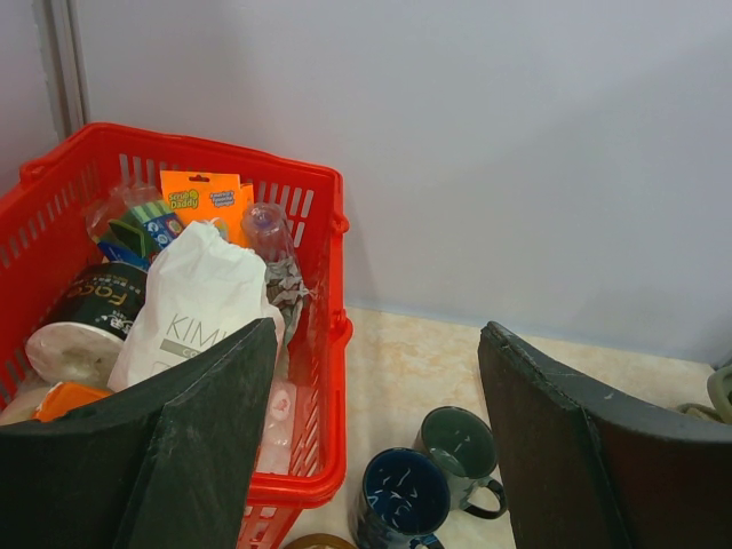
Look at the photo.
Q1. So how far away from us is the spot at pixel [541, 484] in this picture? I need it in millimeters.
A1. 91 mm

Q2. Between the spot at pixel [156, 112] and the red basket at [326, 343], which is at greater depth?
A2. The spot at pixel [156, 112]

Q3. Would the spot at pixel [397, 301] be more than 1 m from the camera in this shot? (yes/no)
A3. No

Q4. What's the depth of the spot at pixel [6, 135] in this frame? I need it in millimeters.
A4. 463 mm

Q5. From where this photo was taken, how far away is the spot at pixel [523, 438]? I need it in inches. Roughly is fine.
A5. 4 in

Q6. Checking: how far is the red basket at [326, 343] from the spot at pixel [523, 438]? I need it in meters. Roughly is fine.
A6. 0.27 m

